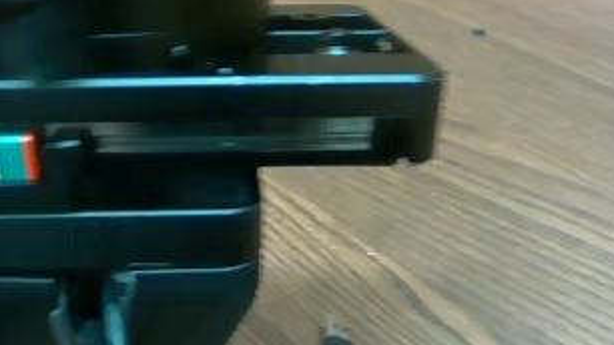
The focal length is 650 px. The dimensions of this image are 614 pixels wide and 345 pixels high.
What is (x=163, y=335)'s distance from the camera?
0.102m

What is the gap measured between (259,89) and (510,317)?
27.7cm

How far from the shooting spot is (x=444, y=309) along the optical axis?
0.332m

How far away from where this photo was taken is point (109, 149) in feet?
0.295

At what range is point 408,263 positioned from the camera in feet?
1.155

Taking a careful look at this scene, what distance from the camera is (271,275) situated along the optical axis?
34.5cm

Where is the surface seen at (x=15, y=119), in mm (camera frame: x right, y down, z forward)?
(-40, -7, 85)

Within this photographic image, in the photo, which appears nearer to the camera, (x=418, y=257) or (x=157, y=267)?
(x=157, y=267)

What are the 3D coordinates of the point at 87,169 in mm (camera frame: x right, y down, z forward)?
(-31, 0, 89)

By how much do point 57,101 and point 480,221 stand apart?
0.317 m

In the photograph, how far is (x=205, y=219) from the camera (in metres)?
0.093

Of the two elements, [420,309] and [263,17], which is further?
[420,309]

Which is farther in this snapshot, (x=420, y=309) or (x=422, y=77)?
(x=420, y=309)

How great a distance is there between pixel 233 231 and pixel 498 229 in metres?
0.299

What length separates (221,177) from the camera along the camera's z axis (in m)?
0.097

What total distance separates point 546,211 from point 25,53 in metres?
0.341

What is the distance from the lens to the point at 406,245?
361mm

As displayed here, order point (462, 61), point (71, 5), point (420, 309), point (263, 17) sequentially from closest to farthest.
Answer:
point (71, 5) → point (263, 17) → point (420, 309) → point (462, 61)

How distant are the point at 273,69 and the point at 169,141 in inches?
0.71

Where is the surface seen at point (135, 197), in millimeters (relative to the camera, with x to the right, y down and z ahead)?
(-25, 4, 93)

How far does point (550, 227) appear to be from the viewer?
37.1cm

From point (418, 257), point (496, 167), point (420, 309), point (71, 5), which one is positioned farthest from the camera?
point (496, 167)

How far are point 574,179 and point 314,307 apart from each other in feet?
0.579
